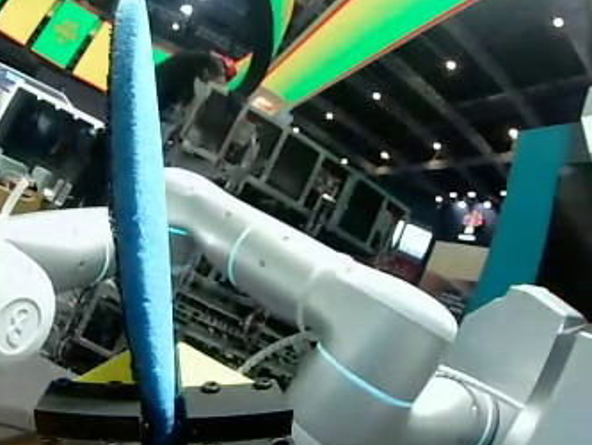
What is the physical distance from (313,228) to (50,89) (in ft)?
18.05

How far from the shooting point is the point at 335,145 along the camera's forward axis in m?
7.47

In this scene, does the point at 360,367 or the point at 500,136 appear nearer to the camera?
the point at 360,367

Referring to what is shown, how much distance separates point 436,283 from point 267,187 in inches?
228.11

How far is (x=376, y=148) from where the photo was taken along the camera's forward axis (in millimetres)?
7733

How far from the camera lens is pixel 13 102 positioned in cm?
477.9

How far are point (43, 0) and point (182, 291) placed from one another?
6297 mm

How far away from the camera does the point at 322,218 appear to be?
2.53 metres

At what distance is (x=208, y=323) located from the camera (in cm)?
235.7

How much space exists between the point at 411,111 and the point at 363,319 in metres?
7.04

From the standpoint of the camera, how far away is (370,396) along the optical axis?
30.6cm

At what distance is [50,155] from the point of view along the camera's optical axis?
17.001ft

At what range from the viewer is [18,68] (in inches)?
194.51

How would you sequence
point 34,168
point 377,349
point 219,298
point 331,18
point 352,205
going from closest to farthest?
1. point 377,349
2. point 219,298
3. point 352,205
4. point 331,18
5. point 34,168

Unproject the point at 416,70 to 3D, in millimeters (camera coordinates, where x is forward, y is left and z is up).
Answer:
(5693, -2148, 2402)

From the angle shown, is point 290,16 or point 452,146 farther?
point 452,146

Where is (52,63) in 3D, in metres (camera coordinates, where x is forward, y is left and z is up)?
(5.173, 4.110, 2.873)

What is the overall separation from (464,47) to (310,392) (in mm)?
5854

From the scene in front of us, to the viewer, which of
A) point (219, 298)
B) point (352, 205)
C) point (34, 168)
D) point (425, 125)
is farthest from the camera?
point (425, 125)

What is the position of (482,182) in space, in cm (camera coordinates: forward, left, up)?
(753.2, -418.8, 79.1)

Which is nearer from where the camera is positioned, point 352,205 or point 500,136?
point 352,205

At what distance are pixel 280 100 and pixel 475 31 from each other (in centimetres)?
354.6

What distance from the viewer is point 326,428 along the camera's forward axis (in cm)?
31.1
